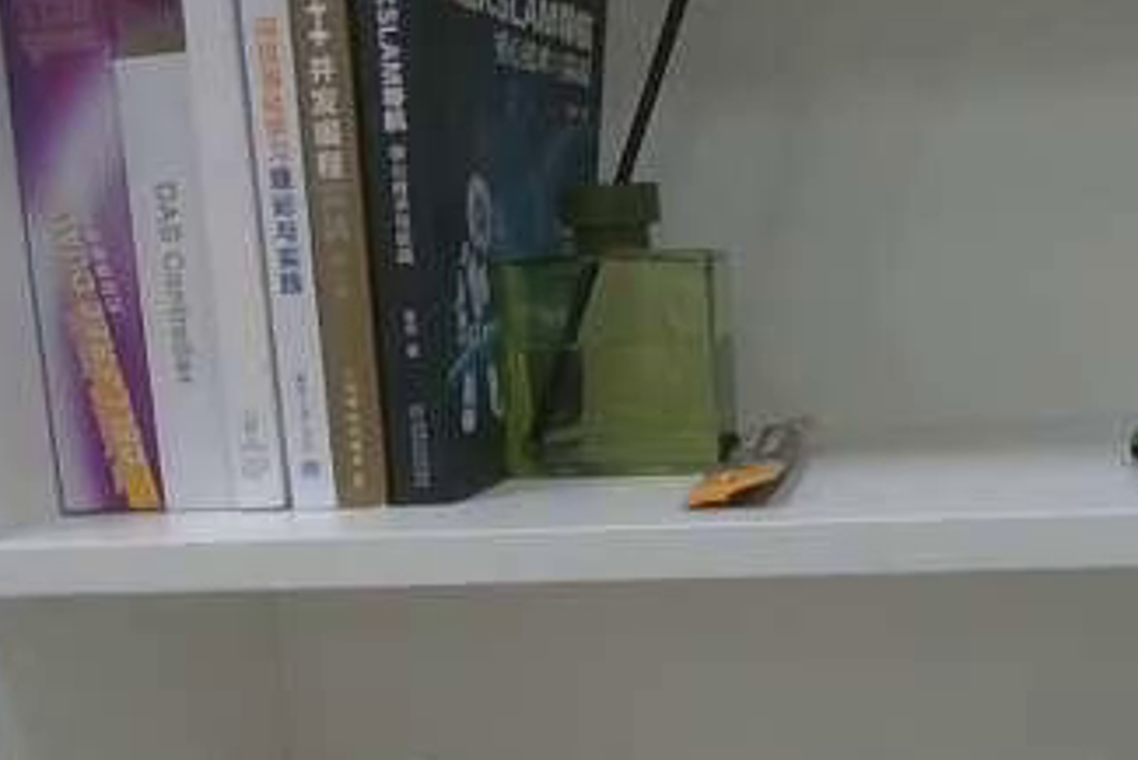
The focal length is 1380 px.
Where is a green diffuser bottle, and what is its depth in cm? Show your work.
Pixel: (614, 327)
Edge pixels: (504, 336), (724, 323)
Apparent size = sqrt((724 - 504)**2 + (336 - 323)**2) = 220 px
Real size ~ 9.0 cm
Depth = focal length * real size / apparent size = 1380 * 9.0 / 220 = 56.5 cm
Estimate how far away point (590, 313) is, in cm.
55.2
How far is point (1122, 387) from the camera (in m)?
0.655
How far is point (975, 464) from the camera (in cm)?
54.4
